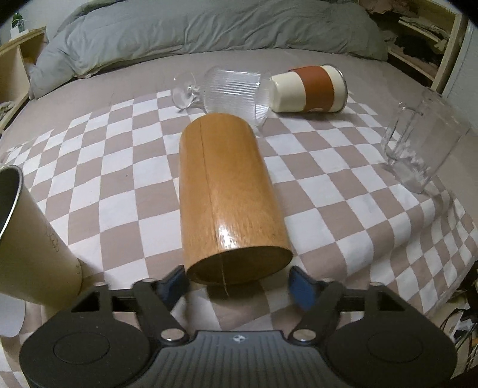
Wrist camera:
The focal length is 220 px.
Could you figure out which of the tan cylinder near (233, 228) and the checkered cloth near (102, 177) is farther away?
checkered cloth
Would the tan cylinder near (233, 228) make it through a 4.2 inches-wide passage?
yes
